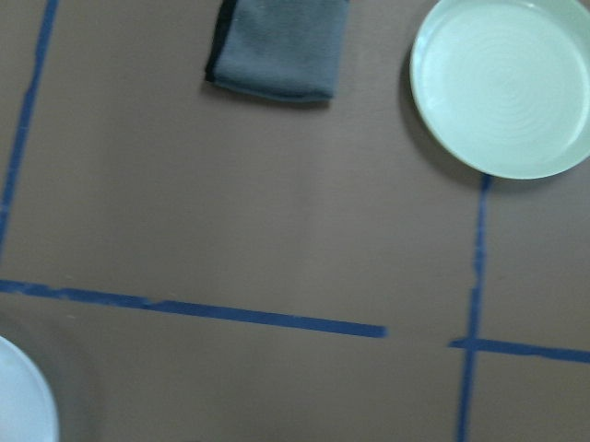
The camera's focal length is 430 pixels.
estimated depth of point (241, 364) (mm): 340
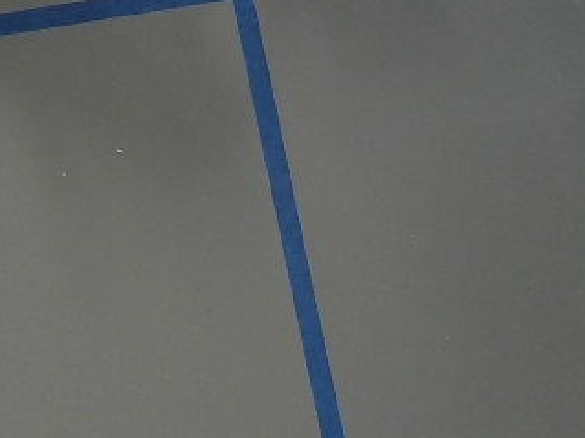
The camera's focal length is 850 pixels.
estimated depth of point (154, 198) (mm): 368
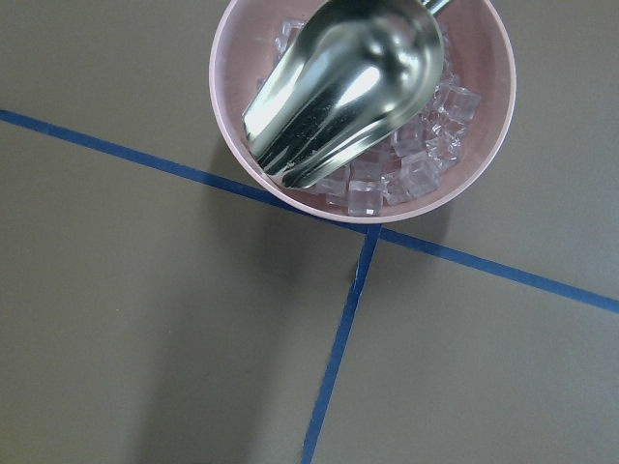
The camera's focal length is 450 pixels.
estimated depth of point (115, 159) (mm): 379
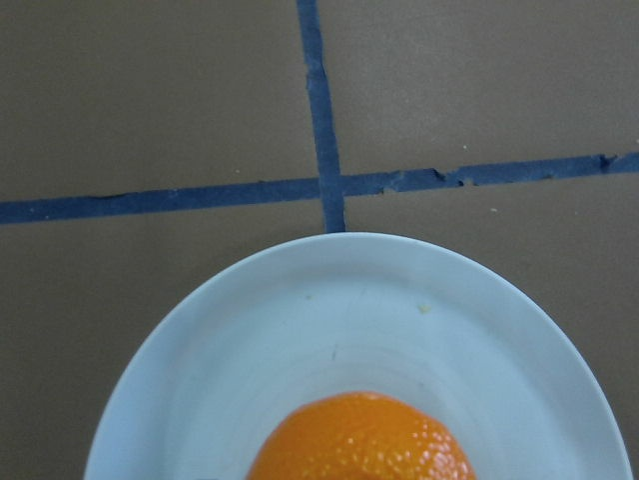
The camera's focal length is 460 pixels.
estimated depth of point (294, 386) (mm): 179
